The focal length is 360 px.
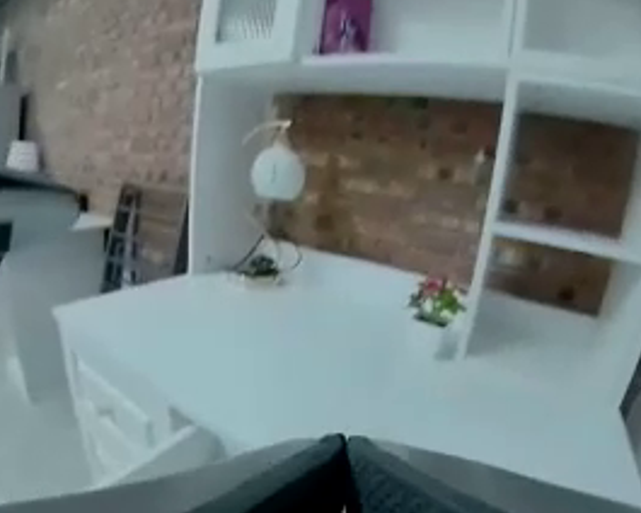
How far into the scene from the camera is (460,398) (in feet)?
1.621

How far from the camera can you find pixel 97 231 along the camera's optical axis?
1.475 m

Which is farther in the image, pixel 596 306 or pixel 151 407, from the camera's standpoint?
pixel 596 306

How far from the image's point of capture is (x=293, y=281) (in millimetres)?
957

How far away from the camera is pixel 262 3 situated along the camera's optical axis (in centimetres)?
71.1

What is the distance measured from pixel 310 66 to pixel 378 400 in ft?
2.003

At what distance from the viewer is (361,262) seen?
932mm

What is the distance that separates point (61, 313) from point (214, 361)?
358 mm

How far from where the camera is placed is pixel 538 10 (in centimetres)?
58.9

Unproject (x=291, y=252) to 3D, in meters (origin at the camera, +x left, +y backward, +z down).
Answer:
(0.082, -1.029, -0.011)

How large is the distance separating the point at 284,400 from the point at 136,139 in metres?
1.381

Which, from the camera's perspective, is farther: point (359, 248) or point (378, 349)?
point (359, 248)

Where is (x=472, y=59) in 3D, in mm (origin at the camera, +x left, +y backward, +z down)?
(-239, -515, -319)

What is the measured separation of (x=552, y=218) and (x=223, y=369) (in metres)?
0.749

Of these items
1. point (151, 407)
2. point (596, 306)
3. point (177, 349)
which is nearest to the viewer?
point (151, 407)

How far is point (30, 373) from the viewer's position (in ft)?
4.174

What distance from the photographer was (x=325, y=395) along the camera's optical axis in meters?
0.488

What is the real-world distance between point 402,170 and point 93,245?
1.329m

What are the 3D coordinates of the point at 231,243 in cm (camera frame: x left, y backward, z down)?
(25.1, -101.2, -3.8)

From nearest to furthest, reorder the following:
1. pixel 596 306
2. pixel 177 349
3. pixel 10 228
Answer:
pixel 10 228 < pixel 177 349 < pixel 596 306

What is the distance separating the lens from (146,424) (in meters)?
0.524

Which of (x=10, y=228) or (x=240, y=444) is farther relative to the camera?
(x=240, y=444)

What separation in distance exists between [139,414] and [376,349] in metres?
0.413
